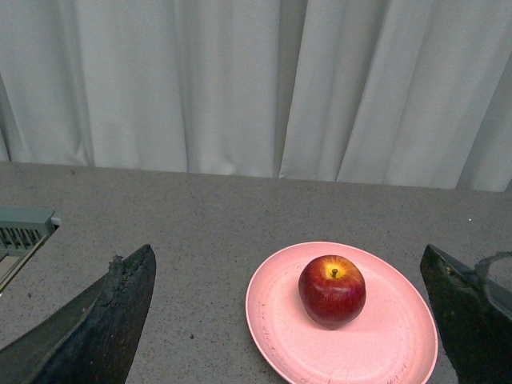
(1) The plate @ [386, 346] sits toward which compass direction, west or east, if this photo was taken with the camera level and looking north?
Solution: East.
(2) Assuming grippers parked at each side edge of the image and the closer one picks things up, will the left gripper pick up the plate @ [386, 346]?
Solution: No.
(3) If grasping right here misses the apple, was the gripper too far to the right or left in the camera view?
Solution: Left.
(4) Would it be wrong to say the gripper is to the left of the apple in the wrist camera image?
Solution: No.
